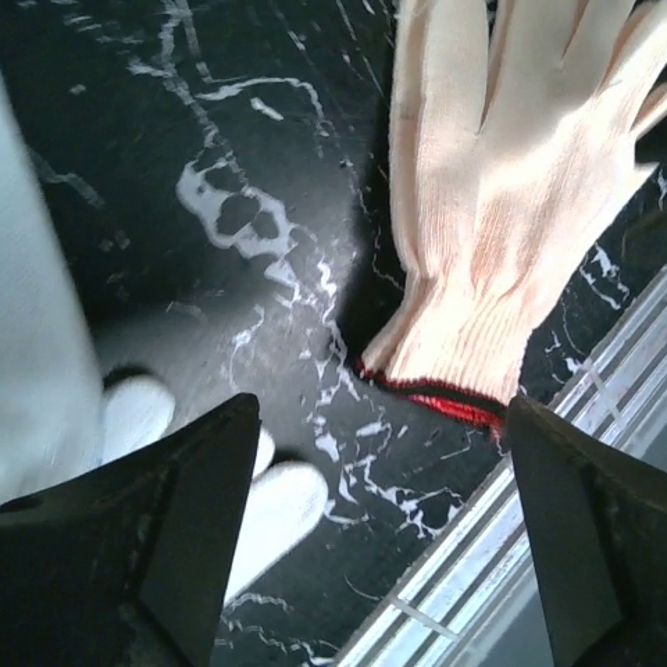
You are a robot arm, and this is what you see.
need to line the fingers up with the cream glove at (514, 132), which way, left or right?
Right.
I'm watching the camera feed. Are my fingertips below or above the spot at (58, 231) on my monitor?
Below.
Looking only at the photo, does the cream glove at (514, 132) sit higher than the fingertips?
Yes.
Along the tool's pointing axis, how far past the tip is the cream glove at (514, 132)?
4.7 inches.
